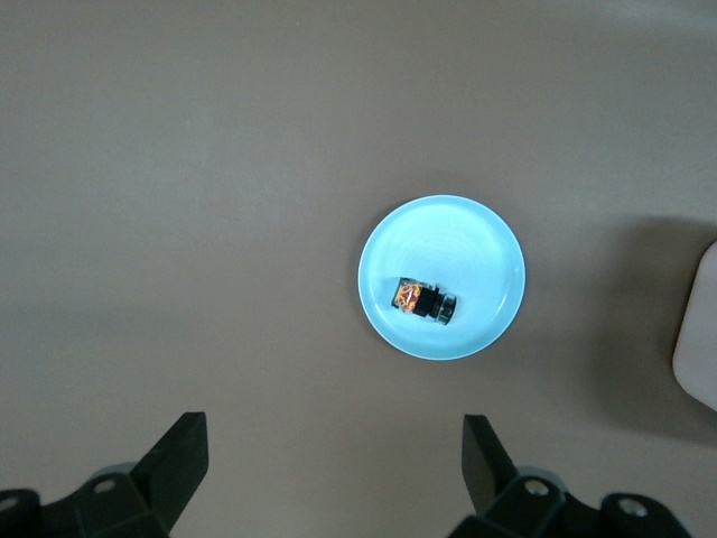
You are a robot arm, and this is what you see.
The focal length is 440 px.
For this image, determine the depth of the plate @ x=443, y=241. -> 0.493 m.
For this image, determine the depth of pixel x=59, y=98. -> 0.487 m.
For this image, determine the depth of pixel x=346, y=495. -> 0.533 m.
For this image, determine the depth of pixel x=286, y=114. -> 0.484 m.
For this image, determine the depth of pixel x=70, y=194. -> 0.499 m.
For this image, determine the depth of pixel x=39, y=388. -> 0.526 m.
